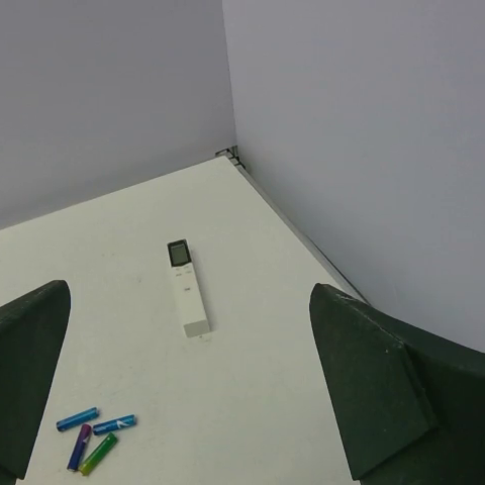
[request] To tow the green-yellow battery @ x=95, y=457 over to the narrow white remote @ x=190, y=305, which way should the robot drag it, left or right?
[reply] right
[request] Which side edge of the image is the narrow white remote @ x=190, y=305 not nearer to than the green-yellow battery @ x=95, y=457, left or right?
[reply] left
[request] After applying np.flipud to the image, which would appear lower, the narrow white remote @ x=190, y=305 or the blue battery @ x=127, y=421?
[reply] the narrow white remote
